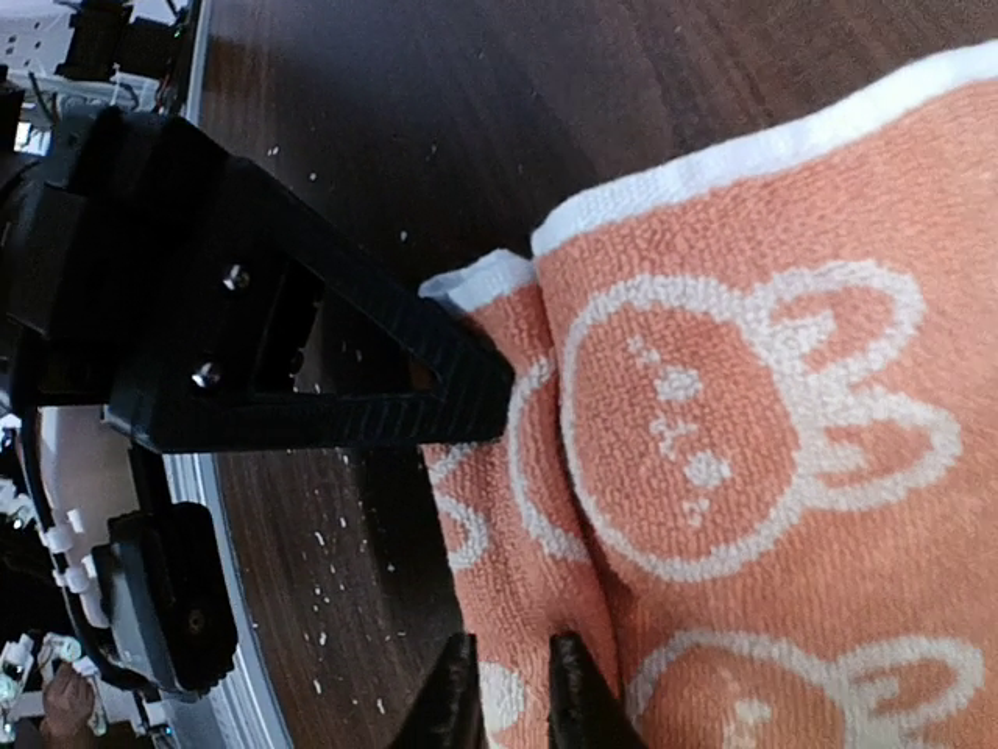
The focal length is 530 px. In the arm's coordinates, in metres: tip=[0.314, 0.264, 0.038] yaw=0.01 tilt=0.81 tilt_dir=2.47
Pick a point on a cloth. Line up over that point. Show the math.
Cloth: at (736, 484)
Spot straight below the gripper: (544, 638)
Gap right in the picture ≈ 0.036 m
Gap up in the picture ≈ 0.034 m
Picture right, in the arm's axes = (cos(yaw), sin(yaw)) = (cos(0.01), sin(0.01)) = (1.000, 0.010)
Picture up, in the arm's axes = (-sin(yaw), cos(yaw)) = (-0.010, 1.000)
Move = gap right × picture right + gap up × picture up = 0.036 × (1.000, 0.010) + 0.034 × (-0.010, 1.000) = (0.036, 0.034) m
Target = tip + move = (0.314, 0.264) + (0.036, 0.034) = (0.350, 0.298) m
Distance to move = √(0.036² + 0.034²) = 0.050 m
Lined up to begin with (within 0.02 m)? 0.050 ≥ 0.02, so no
